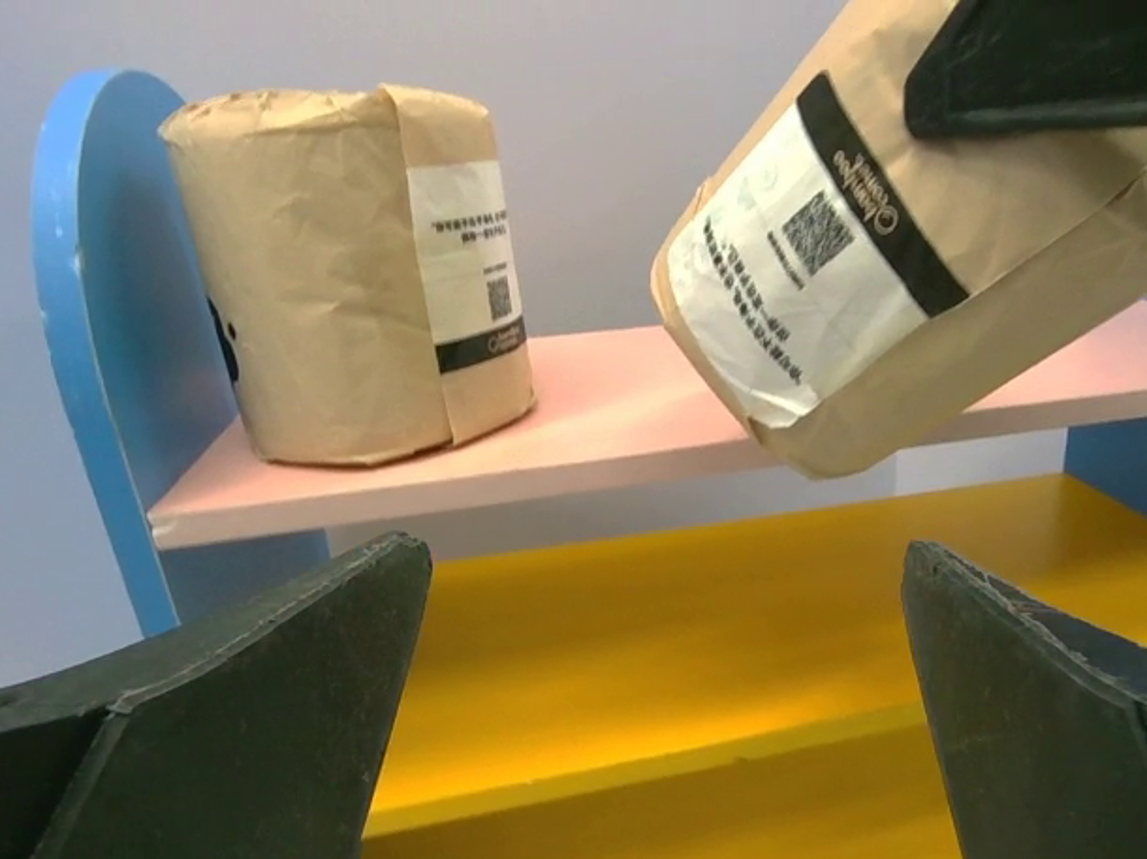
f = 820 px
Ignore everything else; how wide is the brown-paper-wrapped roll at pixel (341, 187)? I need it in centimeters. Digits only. 10.0
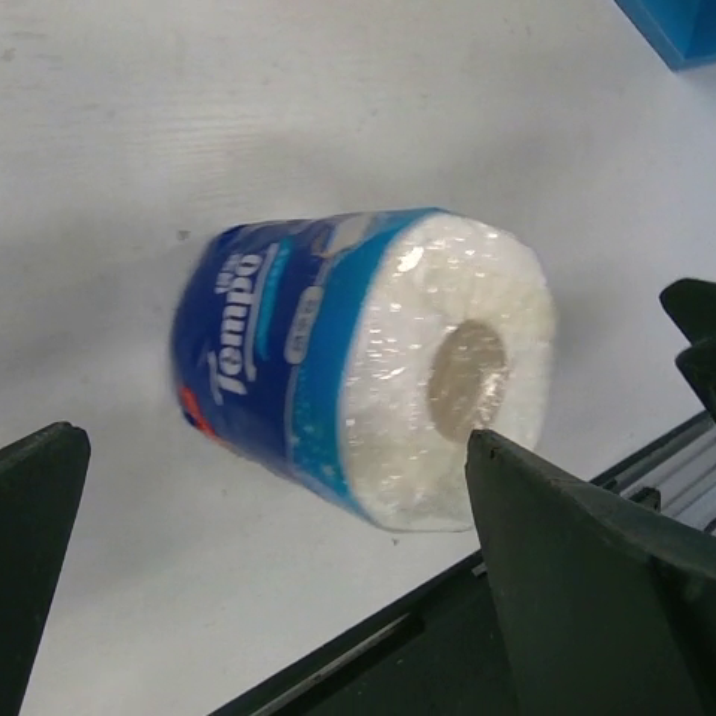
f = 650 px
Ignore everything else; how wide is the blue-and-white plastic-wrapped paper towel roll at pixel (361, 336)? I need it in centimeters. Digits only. 9.3
